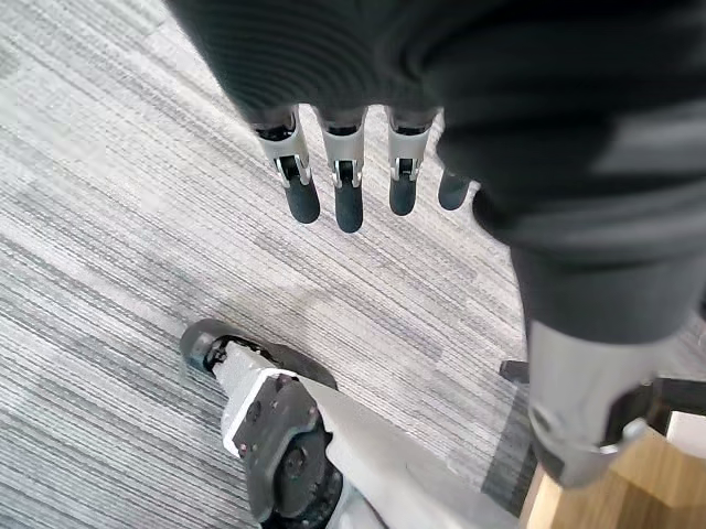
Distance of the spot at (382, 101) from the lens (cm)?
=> 7.9 centimetres.
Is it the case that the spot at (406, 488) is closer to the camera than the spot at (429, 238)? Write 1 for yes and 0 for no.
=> 1
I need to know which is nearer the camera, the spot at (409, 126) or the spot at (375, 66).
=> The spot at (375, 66).
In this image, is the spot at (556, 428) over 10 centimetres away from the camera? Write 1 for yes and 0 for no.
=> 0
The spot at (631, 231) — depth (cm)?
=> 4.7 centimetres.
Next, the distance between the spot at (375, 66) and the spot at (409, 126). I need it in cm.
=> 5.3 centimetres.
